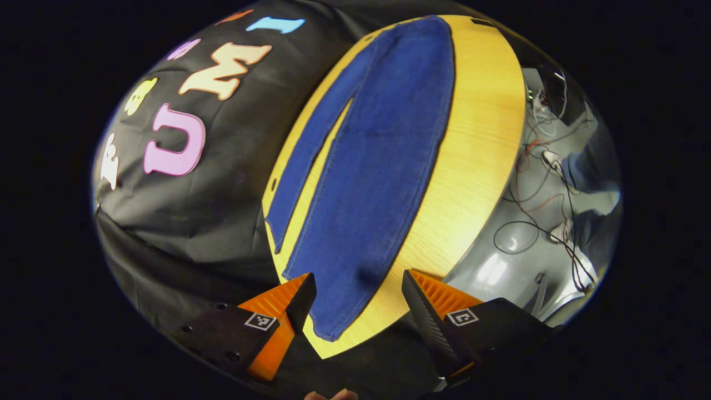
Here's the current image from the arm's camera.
- Which one is closer up, the wooden table at [482, 145] or point [206, 196]?
- the wooden table at [482, 145]
- Which one is closer up, the jeans at [377, 167] or point [437, 246]?
- point [437, 246]
- Which one is closer up, point [434, 222] or point [287, 226]?
- point [434, 222]
- Which one is closer up, point [396, 183] or point [291, 159]?
- point [396, 183]
